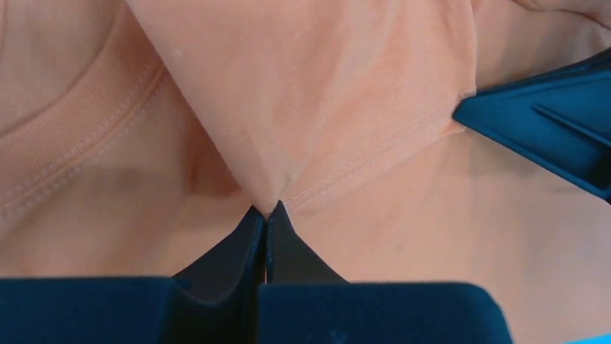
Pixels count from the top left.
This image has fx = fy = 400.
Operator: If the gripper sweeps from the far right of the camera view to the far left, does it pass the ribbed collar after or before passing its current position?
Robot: after
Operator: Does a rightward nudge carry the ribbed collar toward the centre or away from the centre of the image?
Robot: toward the centre
